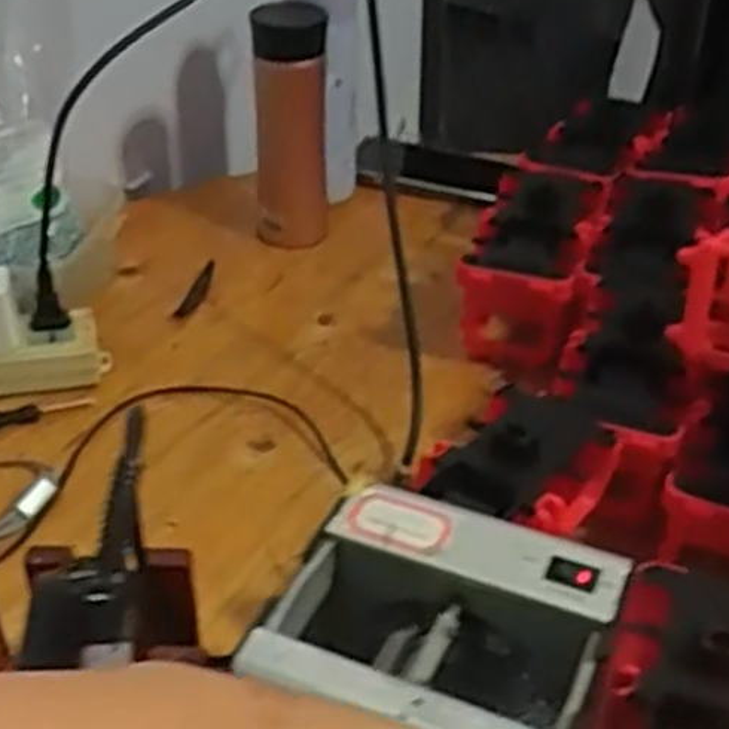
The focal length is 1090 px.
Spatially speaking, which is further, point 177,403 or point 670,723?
point 177,403

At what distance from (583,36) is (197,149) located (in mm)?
445

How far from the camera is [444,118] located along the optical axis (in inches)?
54.97

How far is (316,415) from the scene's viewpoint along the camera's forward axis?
0.78 metres

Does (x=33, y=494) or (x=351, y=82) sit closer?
(x=33, y=494)

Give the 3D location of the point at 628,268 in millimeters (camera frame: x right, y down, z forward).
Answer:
(176, -63, 744)

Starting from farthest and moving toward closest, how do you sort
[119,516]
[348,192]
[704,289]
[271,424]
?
[348,192] → [271,424] → [704,289] → [119,516]

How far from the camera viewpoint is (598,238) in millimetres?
786

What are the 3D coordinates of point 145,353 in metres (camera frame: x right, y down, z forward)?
(-0.166, -0.009, 0.815)

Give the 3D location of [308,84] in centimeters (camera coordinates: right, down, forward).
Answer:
(-4.6, -22.6, 89.2)

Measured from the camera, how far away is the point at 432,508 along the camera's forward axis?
18.26 inches

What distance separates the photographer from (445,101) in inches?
54.83

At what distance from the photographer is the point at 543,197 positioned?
81.6 centimetres

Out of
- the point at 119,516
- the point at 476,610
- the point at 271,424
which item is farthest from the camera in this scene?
the point at 271,424

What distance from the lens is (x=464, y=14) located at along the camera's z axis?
132.3 centimetres

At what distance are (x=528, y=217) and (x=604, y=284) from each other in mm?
101

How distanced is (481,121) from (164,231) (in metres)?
0.49

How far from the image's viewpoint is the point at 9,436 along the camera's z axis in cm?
73.8

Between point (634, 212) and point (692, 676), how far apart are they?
16.56 inches

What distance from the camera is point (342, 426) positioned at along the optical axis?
30.06 inches

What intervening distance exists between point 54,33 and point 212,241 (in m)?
0.22

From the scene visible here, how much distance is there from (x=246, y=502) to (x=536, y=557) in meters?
0.29

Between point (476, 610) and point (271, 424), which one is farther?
point (271, 424)
